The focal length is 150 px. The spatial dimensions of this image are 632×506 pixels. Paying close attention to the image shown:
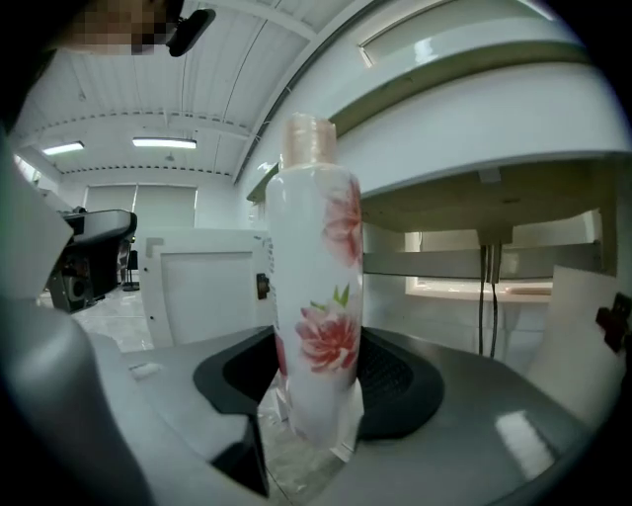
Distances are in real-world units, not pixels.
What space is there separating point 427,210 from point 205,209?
14.868 ft

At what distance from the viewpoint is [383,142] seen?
0.401 feet

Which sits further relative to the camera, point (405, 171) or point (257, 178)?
point (257, 178)

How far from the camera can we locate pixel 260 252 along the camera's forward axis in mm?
333

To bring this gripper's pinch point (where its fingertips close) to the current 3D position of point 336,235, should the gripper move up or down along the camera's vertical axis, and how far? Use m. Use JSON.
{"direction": "up", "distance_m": 0.059}

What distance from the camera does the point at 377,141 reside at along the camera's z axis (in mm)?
127

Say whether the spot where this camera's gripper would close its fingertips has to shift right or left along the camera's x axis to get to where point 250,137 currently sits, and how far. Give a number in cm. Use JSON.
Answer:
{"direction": "left", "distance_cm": 115.9}

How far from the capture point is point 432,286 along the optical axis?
19.82 inches

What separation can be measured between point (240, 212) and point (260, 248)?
345.3 cm

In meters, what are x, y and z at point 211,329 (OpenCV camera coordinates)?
(-0.232, 0.173, 0.271)

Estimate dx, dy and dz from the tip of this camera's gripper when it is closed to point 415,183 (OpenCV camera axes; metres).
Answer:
(0.096, -0.115, 0.006)

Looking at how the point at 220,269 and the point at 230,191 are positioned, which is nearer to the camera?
the point at 220,269

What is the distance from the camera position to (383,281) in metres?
0.600

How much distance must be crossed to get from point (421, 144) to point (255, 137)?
3.108 metres

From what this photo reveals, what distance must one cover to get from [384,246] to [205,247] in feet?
1.995

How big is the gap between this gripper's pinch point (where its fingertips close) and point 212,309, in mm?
285

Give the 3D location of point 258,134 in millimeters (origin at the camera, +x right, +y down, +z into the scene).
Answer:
(-1031, -2104, 2165)

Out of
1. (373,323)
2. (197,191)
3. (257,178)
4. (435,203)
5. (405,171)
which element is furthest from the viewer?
(197,191)

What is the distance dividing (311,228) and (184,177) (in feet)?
16.227

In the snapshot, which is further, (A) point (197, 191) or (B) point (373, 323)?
(A) point (197, 191)

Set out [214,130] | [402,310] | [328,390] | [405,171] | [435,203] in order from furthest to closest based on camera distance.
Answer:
[214,130] → [402,310] → [435,203] → [405,171] → [328,390]

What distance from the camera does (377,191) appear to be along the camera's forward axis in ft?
0.459

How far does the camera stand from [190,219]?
317.5cm

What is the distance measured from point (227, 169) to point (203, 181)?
2.454ft

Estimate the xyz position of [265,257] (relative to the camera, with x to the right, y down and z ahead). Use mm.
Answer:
(-119, 12, 340)

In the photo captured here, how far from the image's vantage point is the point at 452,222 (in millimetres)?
230

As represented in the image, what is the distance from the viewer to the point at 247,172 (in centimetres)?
282.6
